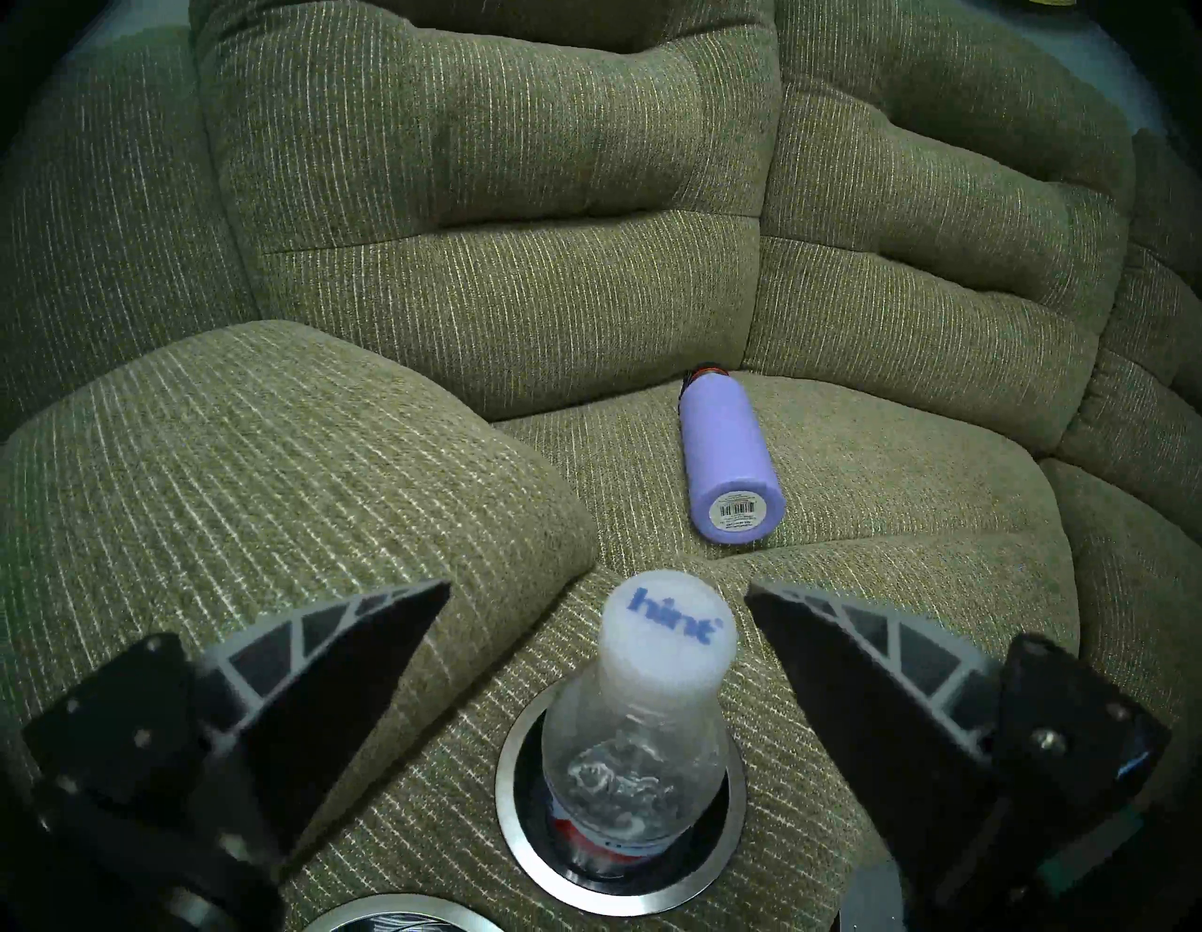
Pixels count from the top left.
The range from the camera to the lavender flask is 35 centimeters.
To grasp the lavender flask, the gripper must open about 7 centimeters.
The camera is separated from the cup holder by 16 centimeters.
